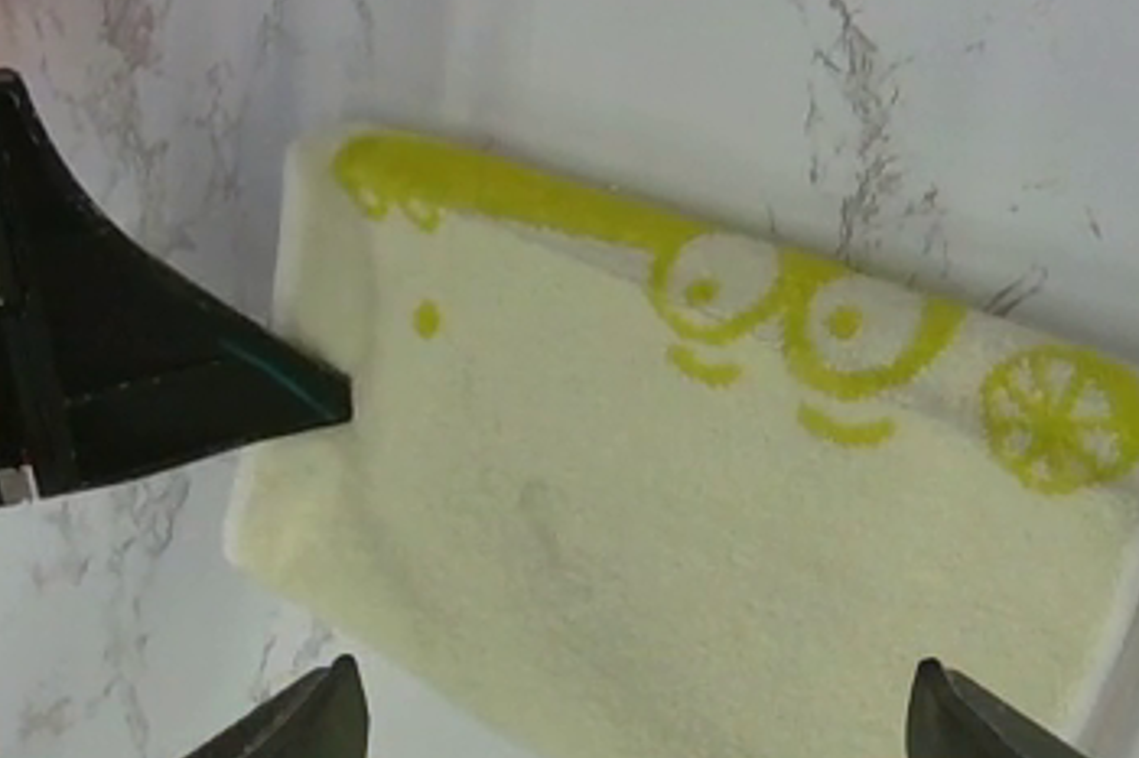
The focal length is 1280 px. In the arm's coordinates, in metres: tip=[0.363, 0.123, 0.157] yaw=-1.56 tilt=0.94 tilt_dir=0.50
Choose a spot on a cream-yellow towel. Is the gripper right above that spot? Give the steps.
Cream-yellow towel: at (672, 479)
Spot straight below the gripper: (984, 584)
Offset right in the picture ≈ -0.076 m
Offset up in the picture ≈ 0.021 m
Picture right, in the arm's axes = (cos(yaw), sin(yaw)) = (cos(-1.56), sin(-1.56)) = (0.011, -1.000)
Picture up, in the arm's axes = (-sin(yaw), cos(yaw)) = (1.000, 0.011)
Move = offset right × picture right + offset up × picture up = -0.076 × (0.011, -1.000) + 0.021 × (1.000, 0.011) = (0.020, 0.076) m
Goal = tip + move = (0.363, 0.123) + (0.020, 0.076) = (0.383, 0.199) m
Length of the move = √(0.020² + 0.076²) = 0.079 m
Lined up (within 0.02 m)? 0.079 ≥ 0.02, so no
